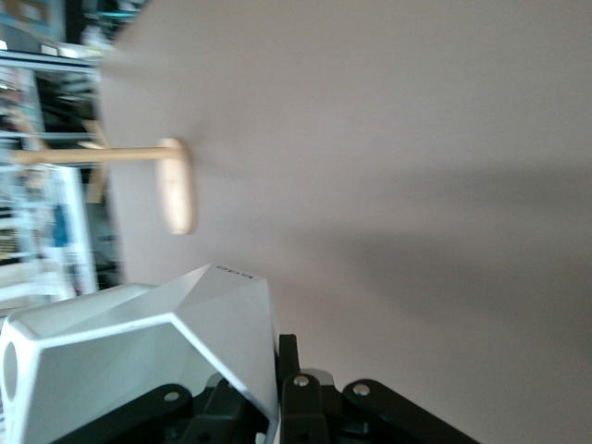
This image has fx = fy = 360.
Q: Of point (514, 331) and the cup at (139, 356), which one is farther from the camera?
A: Farther: point (514, 331)
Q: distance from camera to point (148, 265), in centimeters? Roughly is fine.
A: Maybe 114 cm.
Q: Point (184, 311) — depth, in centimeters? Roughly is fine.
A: The depth is 13 cm.
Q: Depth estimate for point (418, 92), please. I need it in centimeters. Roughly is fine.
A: 32 cm or so.
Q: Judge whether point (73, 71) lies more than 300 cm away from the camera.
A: No
